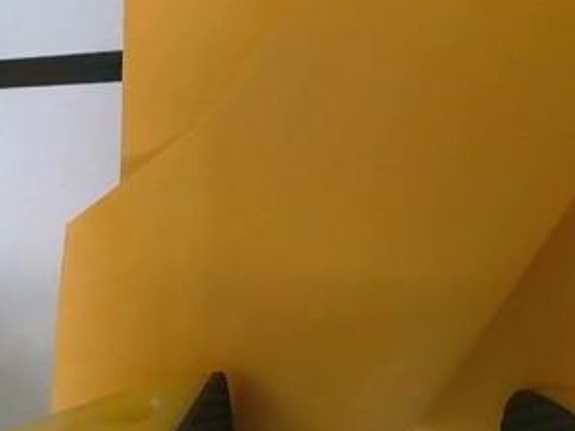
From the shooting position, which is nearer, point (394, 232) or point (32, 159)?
point (394, 232)

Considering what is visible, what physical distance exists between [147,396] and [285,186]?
2.6 centimetres

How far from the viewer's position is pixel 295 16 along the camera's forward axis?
0.078 metres

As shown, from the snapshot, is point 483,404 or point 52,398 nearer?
point 483,404

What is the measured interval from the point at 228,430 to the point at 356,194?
0.106ft

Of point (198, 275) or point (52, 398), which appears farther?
point (52, 398)

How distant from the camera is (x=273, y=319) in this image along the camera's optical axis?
3.61 inches

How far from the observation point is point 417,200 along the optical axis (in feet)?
0.256

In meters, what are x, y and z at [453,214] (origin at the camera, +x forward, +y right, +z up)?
(0.077, 0.017, 0.000)

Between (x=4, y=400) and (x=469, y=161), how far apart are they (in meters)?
0.081

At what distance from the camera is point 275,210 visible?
86 millimetres

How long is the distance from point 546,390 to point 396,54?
3.9 centimetres

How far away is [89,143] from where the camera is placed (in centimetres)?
9.6

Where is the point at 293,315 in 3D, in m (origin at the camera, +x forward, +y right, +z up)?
(0.090, 0.001, -0.011)

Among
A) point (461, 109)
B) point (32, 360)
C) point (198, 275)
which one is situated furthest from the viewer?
point (32, 360)

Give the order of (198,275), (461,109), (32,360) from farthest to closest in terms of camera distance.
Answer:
(32,360)
(198,275)
(461,109)

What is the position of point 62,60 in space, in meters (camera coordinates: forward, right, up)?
(0.094, -0.026, 0.018)

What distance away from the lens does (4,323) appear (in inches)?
4.55

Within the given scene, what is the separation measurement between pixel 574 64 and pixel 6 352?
3.49 inches

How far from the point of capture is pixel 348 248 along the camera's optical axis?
8.4 centimetres

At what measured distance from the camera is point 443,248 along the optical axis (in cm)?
7.9

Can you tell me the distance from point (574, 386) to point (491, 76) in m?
0.035

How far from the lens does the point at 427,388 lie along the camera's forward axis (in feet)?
0.290
